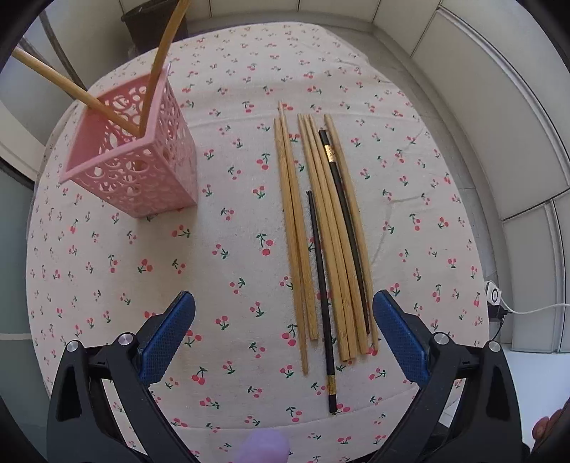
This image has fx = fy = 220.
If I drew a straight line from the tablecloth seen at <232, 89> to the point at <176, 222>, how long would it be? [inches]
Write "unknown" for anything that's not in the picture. Approximately 6.5 inches.
